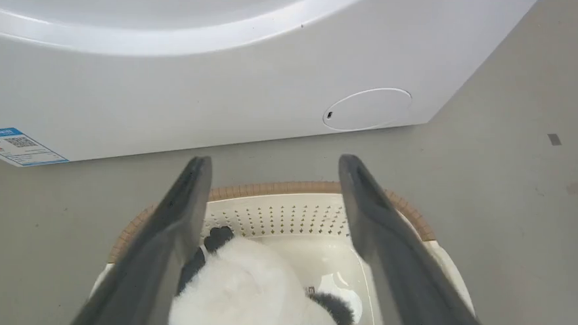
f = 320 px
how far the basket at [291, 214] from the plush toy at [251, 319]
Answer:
111 mm
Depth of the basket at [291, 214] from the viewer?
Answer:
361 mm
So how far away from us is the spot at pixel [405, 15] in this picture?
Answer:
266 mm
